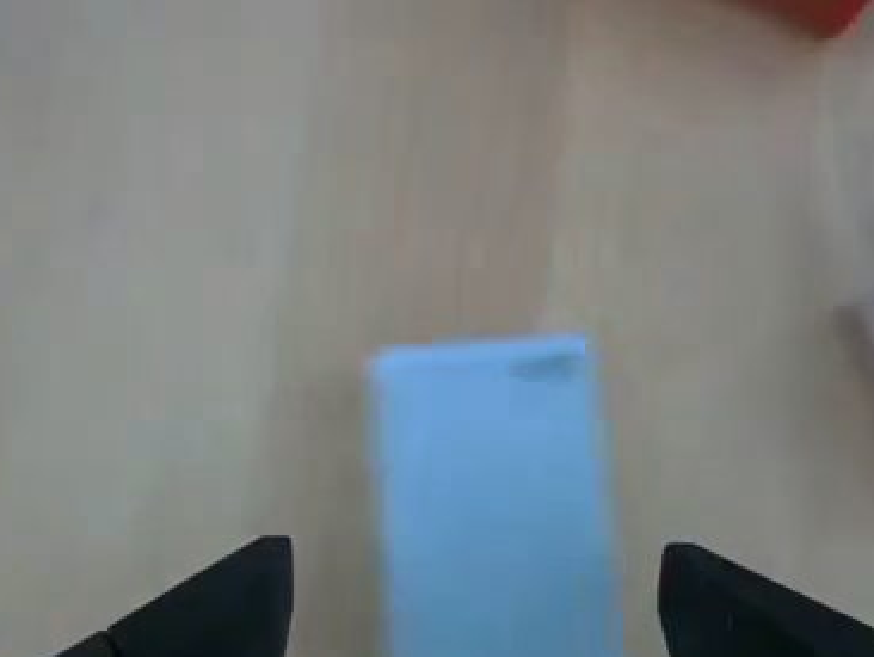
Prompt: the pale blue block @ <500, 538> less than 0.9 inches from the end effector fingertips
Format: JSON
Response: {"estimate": true}

